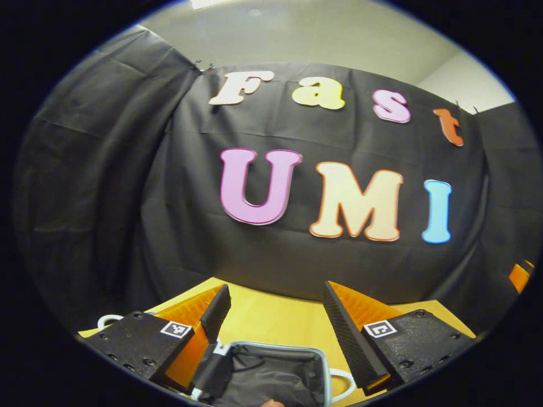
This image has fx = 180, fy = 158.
The wooden worktop at [278, 316] from pixel [308, 314], distance in mm?
Answer: ~110 millimetres.
The wooden worktop at [278, 316] is how far from the camera in mm?
Answer: ~487 millimetres.
Is pixel [308, 314] farther from the camera than pixel [280, 119], or is it the other way around?
Answer: Pixel [280, 119].
How far is pixel [290, 135] away from pixel [319, 126] in mm?
Answer: ~120 millimetres.
